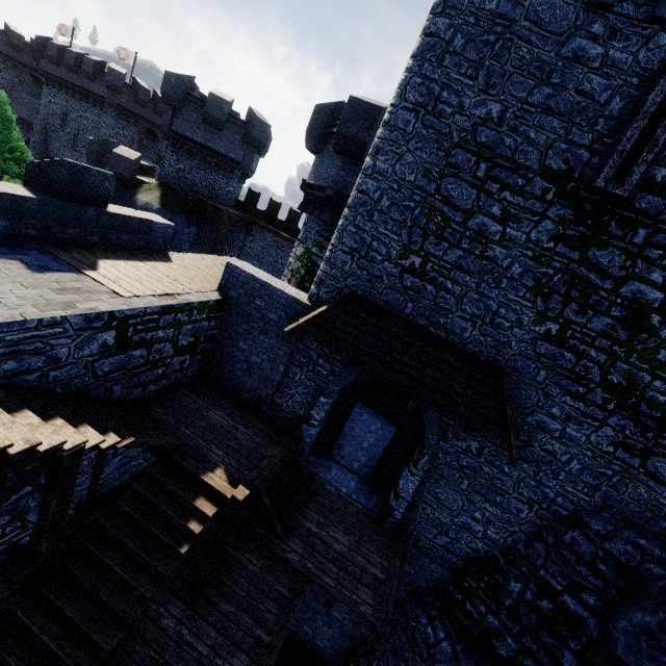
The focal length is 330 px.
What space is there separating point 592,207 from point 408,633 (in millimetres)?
12018

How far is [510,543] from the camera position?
887cm

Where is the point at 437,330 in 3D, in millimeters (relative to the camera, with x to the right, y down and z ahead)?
(2689, -67, 8562)

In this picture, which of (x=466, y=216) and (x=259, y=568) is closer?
(x=466, y=216)

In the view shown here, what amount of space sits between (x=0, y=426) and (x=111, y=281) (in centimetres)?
424

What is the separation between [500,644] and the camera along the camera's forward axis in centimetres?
826

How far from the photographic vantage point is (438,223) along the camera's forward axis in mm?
8141

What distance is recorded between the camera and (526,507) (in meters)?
8.59

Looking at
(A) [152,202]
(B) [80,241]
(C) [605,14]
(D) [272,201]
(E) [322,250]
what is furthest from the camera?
(D) [272,201]

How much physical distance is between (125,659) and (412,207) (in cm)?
1156

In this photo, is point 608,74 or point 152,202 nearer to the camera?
point 608,74

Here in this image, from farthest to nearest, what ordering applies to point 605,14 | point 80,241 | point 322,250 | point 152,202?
point 152,202 > point 322,250 > point 80,241 > point 605,14

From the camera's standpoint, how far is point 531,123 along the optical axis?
7.23 metres

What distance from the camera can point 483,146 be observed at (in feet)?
24.9

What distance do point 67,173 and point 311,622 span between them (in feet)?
50.1

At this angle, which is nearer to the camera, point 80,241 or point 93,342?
point 93,342

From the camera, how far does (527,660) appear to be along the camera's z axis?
7910 mm

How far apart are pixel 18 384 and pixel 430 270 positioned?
8.61 meters

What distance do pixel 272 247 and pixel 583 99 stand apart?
21.4 meters

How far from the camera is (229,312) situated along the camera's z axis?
1032 centimetres

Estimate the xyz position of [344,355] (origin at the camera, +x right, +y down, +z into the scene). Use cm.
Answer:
(34, 64, 947)

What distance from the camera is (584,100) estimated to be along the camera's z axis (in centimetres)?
689

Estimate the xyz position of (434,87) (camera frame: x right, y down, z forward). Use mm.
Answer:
(2346, -5666, 7699)
